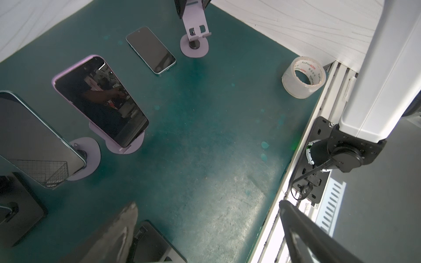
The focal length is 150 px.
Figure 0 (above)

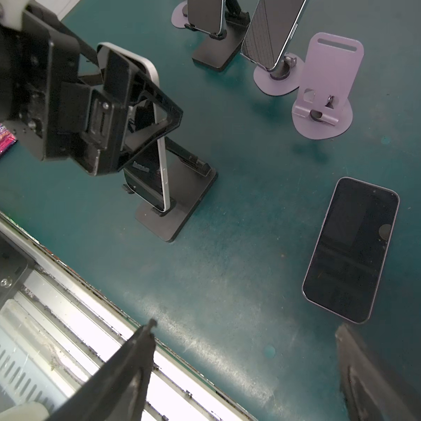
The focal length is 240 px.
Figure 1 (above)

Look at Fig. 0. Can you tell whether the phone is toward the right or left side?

left

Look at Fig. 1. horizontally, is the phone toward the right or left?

right

